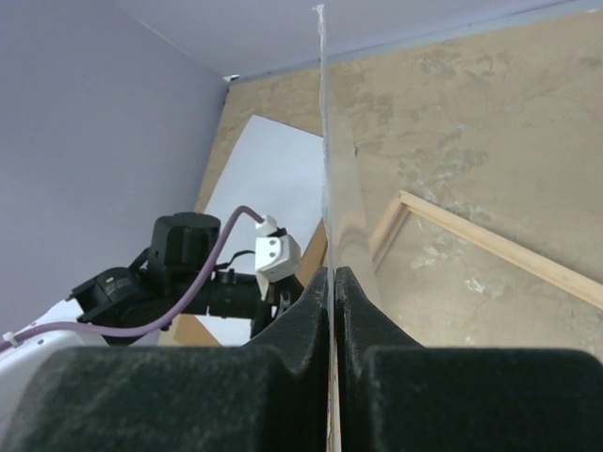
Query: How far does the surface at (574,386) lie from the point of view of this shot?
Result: 3.0 centimeters
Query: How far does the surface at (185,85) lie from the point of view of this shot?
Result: 91.2 centimeters
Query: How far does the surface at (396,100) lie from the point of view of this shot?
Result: 60.8 centimeters
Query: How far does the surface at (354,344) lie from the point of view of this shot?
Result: 7.8 centimeters
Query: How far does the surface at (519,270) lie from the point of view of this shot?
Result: 43.2 centimeters
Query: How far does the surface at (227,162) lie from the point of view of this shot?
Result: 85.4 centimeters
